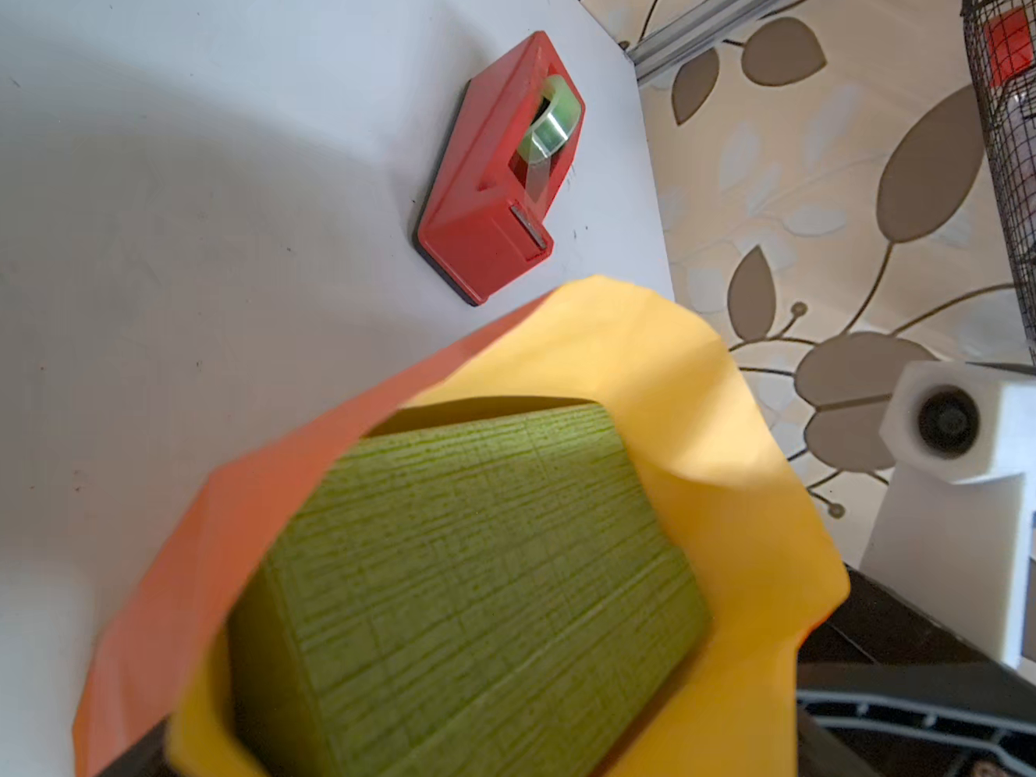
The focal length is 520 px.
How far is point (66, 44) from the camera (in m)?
0.186
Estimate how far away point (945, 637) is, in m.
0.151
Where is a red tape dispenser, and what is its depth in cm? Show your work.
Pixel: (509, 154)
Opposite edges: (463, 297), (553, 47)
Apparent size = √((553 - 463)² + (297 - 47)²) = 266 px
Physical size ≈ 16.0 cm
Depth = focal length · physical size / apparent size = 520 · 16.0 / 266 = 31.3 cm
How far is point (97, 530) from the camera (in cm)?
17.3
